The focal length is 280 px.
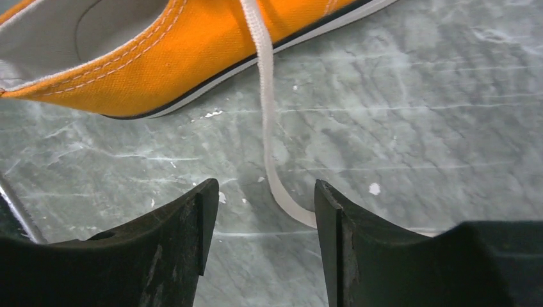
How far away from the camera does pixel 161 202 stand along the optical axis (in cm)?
18.1

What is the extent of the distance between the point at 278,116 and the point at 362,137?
0.050 m

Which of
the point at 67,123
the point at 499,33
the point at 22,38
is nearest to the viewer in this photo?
the point at 22,38

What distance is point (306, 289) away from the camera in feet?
0.605

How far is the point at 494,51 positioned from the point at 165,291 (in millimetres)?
185

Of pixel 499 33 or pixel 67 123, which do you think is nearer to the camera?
pixel 499 33

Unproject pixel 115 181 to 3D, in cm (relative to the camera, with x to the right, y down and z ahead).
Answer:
(-10.6, 2.0, 18.1)

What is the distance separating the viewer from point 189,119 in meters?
0.167

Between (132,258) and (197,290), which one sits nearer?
(132,258)

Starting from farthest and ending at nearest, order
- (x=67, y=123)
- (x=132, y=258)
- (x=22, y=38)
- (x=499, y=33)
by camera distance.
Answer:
1. (x=67, y=123)
2. (x=499, y=33)
3. (x=22, y=38)
4. (x=132, y=258)

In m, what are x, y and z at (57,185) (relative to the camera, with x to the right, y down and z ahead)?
(-0.149, 0.023, 0.187)

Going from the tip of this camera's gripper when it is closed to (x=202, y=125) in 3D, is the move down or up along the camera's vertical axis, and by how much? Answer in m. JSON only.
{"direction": "up", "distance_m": 0.035}

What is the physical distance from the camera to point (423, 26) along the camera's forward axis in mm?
144

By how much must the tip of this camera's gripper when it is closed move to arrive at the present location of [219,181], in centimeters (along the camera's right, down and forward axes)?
(-3.0, 0.0, 2.5)

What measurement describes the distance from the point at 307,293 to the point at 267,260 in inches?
1.38

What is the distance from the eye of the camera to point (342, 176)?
0.543ft

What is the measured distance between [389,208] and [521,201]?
0.074 metres

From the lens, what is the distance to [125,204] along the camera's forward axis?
184mm

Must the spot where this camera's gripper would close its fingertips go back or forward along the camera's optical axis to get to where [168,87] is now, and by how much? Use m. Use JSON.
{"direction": "back", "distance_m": 0.024}

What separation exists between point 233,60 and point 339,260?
0.094 m

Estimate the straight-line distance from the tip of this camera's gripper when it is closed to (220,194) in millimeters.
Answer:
41

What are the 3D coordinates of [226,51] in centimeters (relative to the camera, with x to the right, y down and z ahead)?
(-2.2, -4.4, 12.1)

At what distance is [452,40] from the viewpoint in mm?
144

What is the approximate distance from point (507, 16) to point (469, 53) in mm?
23

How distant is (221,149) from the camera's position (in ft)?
0.556

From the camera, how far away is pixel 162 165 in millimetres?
176

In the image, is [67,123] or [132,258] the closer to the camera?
[132,258]
